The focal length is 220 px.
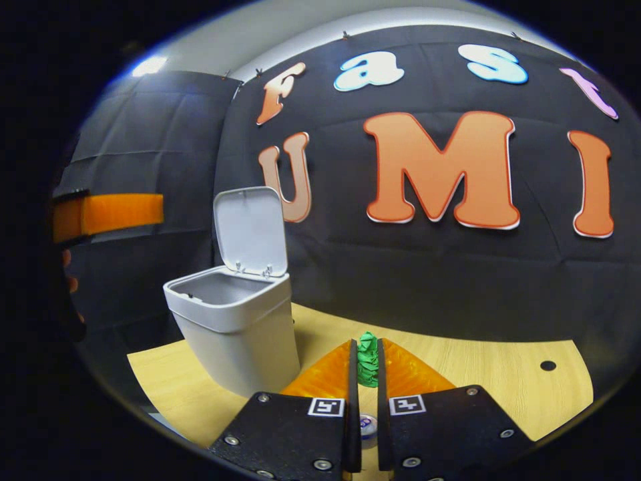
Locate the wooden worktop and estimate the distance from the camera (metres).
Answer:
[498, 373], 0.265 metres

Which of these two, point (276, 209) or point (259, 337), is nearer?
point (259, 337)

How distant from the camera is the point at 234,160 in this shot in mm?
868

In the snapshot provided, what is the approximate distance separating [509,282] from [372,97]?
64.6 centimetres

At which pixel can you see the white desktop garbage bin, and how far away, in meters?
(238, 334), 0.277 meters

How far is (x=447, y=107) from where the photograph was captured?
338 millimetres

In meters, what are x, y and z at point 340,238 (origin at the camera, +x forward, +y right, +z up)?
(0.597, 0.055, 0.005)

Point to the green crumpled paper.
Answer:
(368, 357)

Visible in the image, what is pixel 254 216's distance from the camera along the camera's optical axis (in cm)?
42.1

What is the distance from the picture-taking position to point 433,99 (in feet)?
1.162

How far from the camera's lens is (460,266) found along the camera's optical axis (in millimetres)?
407

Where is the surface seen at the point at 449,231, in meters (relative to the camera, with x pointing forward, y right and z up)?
(0.408, 0.280, 0.025)

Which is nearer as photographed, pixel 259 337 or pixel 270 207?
pixel 259 337

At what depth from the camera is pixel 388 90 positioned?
422 millimetres

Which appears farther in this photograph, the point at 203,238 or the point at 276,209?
the point at 203,238

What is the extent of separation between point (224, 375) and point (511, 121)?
2.798 ft

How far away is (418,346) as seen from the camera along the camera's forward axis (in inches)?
18.19

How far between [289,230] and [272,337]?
44.3 centimetres

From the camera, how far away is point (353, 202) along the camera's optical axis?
545 mm

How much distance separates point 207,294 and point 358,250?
1.325ft
